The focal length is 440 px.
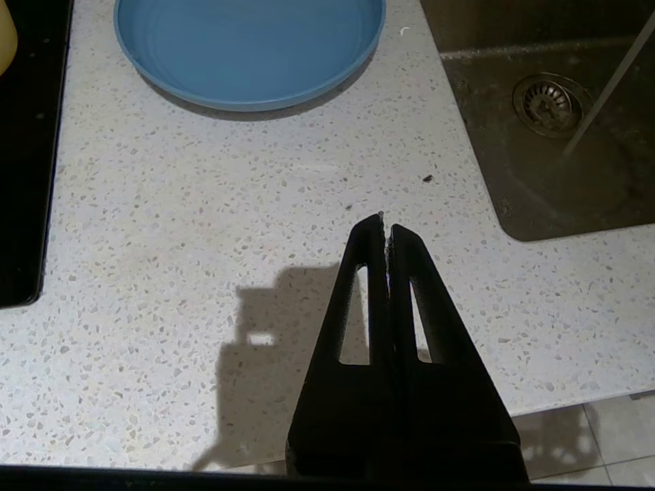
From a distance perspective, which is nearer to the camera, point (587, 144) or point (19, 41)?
point (19, 41)

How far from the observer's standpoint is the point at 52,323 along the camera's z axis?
9.84 inches

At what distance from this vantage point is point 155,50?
33.0 centimetres

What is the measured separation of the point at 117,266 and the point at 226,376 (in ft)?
0.310

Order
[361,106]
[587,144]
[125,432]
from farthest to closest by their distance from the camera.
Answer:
1. [587,144]
2. [361,106]
3. [125,432]

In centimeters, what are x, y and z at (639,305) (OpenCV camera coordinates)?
(18.8, 3.6, 25.9)

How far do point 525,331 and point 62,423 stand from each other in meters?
0.256

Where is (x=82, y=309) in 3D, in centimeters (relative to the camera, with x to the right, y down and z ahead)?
(-13.9, 3.7, 25.3)

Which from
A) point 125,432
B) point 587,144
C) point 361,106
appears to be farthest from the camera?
point 587,144

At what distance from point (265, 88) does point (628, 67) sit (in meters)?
0.603

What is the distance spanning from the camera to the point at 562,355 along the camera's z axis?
0.245m

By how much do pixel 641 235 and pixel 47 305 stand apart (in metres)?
0.366

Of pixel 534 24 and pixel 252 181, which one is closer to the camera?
pixel 252 181

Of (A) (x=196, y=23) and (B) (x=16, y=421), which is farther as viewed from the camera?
(A) (x=196, y=23)

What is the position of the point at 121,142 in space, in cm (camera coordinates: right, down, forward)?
(-13.9, -6.9, 30.1)

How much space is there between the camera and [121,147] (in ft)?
0.979

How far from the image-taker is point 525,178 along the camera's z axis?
0.562 meters

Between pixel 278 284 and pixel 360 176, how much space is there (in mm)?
91

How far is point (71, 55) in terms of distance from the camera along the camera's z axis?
0.331m

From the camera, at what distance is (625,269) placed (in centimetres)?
26.8

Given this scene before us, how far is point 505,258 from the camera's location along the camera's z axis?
0.269 metres

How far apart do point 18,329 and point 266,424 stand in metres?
0.149

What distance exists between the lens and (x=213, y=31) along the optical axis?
344mm
